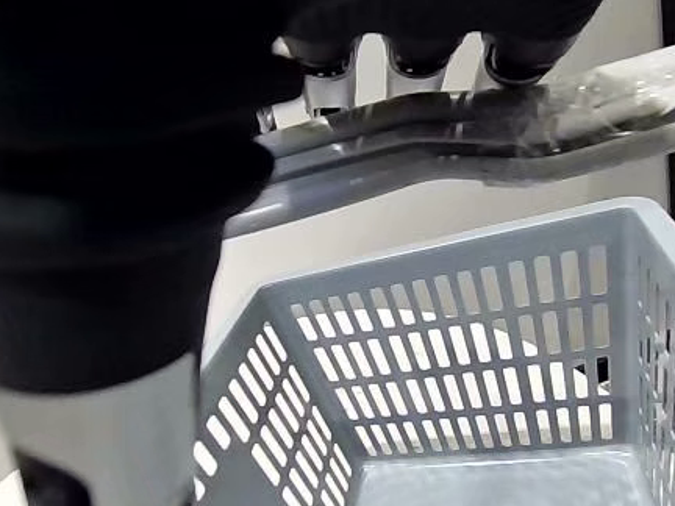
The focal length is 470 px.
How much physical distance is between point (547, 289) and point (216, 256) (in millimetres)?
283

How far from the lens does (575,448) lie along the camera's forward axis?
1.101ft

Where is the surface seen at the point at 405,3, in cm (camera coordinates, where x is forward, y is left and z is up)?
(7.0, -1.0, 3.7)

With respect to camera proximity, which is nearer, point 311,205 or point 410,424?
point 311,205

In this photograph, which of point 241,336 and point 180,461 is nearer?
point 180,461

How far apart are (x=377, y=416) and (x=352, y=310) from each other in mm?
96

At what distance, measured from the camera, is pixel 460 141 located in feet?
0.330

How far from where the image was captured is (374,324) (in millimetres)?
325

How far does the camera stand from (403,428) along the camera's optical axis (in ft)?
1.217

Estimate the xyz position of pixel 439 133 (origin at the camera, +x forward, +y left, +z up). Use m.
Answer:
(0.101, -0.022, 0.026)

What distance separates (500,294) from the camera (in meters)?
0.314

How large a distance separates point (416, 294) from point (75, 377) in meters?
0.273

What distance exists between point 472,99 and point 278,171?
0.149ft

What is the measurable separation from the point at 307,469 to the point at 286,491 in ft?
0.090

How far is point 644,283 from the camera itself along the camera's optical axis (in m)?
0.257

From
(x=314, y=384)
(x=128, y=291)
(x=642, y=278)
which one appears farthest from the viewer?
(x=314, y=384)

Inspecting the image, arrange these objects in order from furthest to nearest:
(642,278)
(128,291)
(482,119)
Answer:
(642,278)
(482,119)
(128,291)

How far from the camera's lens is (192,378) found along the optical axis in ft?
0.258

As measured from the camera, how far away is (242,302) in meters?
0.338

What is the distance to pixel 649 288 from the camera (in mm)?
252

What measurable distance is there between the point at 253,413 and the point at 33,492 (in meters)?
0.267

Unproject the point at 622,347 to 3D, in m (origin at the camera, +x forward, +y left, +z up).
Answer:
(0.306, -0.182, -0.060)

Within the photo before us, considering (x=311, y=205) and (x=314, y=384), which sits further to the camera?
(x=314, y=384)
